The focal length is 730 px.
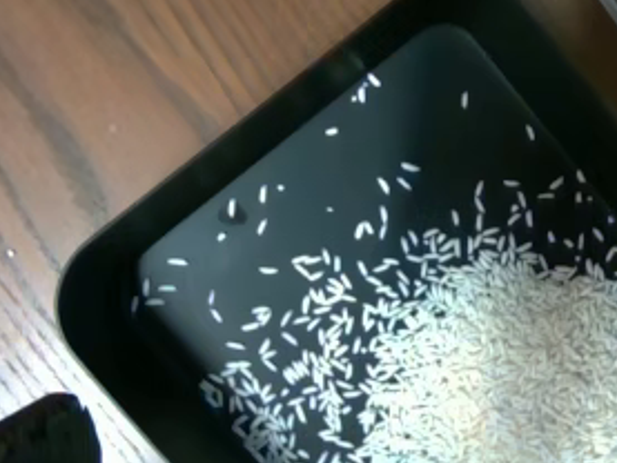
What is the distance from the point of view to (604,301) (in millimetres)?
277

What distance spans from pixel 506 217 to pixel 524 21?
7.6 centimetres

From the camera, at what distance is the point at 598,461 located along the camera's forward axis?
0.280 m

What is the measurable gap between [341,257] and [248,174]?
4.7cm

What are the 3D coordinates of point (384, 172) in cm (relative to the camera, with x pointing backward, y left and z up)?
(-27.7, -3.0, 2.3)

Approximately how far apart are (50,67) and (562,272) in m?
0.210

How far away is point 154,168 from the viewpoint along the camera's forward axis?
28.3 cm

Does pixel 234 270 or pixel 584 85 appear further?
pixel 234 270

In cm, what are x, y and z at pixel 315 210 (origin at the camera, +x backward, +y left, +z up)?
(-27.9, -0.3, 0.8)

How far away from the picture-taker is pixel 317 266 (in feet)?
0.918

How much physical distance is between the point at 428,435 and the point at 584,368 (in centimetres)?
6.7

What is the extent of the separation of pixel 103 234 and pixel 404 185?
108 millimetres

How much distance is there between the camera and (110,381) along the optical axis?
0.839 ft

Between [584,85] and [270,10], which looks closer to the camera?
[584,85]

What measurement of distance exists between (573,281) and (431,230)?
61 millimetres

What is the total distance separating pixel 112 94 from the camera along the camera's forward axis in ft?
0.924

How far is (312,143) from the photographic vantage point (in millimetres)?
278

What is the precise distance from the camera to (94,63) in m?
0.281

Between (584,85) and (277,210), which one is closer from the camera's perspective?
(584,85)

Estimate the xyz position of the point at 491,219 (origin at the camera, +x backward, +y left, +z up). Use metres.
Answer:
(-0.277, -0.072, 0.005)

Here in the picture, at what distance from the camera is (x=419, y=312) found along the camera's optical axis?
10.99 inches
